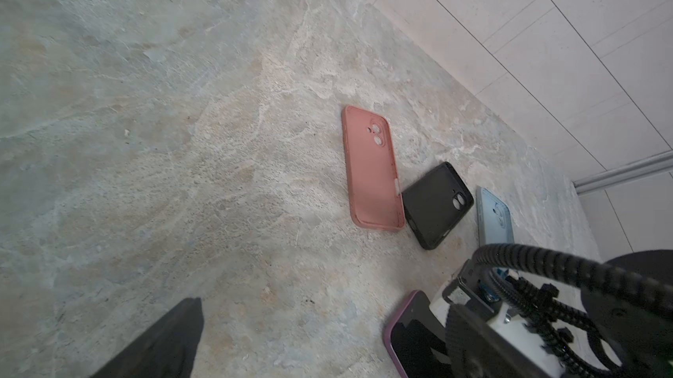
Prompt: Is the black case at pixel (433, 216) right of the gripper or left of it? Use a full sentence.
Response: To center on the black case at pixel (433, 216), the arm must translate right.

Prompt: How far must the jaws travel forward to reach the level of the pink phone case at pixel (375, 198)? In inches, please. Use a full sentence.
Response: Counting only the direction the gripper points, the pink phone case at pixel (375, 198) is ahead of the jaw tips by 7.7 in.

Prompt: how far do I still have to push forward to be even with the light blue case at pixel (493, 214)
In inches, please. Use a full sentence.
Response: Along where the gripper points, the separation between its tips and the light blue case at pixel (493, 214) is 11.4 in.

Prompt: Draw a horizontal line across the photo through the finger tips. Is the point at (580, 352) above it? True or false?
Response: False.

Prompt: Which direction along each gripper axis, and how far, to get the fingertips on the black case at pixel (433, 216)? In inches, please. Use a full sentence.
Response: Using the gripper's own axes, the move from the fingertips to the black case at pixel (433, 216) is 5.9 in right, 5.3 in down and 8.7 in forward.

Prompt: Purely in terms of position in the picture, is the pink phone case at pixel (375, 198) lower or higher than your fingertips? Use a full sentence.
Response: The pink phone case at pixel (375, 198) is higher in the picture.

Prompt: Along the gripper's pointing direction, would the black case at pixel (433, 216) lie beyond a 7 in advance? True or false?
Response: true

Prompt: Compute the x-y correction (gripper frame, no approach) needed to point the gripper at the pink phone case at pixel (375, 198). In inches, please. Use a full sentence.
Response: Aligning the claw with the pink phone case at pixel (375, 198) in the tool frame takes 2.5 in right and 3.5 in down.

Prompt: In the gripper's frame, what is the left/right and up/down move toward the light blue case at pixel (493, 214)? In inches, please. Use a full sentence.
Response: To line the gripper up with the light blue case at pixel (493, 214) in its own frame, it should move 11.3 in right and 7.3 in down.

